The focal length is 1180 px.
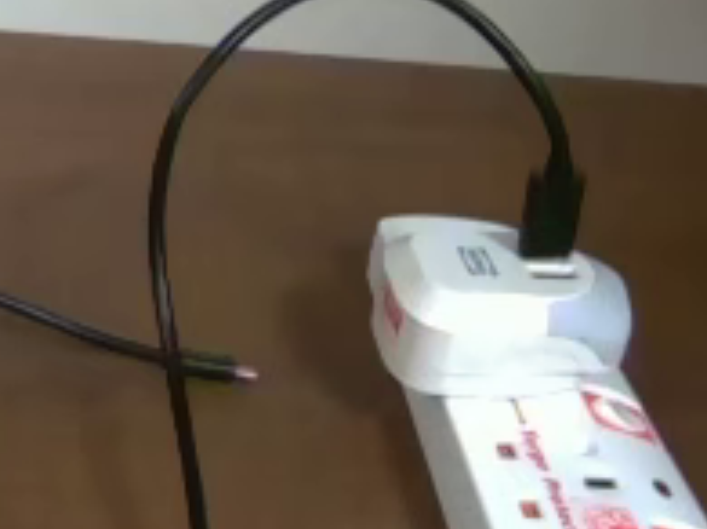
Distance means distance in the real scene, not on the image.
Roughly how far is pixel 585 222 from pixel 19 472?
0.924 ft

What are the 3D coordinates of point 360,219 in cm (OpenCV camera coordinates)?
(0.1, -1.9, 50.2)

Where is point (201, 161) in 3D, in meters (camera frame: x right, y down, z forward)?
(-0.067, -0.045, 0.518)

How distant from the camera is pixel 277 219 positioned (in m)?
0.489

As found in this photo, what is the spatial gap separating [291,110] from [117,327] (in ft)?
0.666

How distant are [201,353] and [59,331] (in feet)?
0.160

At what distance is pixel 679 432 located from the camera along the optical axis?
1.386 ft

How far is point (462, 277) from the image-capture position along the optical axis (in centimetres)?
36.8

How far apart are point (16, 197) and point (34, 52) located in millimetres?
142

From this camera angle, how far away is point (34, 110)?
0.528m

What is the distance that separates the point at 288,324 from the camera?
0.429 m

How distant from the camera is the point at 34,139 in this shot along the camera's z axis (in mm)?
505

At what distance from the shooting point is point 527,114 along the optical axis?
0.620 m

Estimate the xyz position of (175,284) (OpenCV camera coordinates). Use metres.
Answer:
(-0.065, 0.008, 0.435)

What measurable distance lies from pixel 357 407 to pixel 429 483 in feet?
0.118

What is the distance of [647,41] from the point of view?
66.2cm

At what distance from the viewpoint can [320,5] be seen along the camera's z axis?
0.626 meters
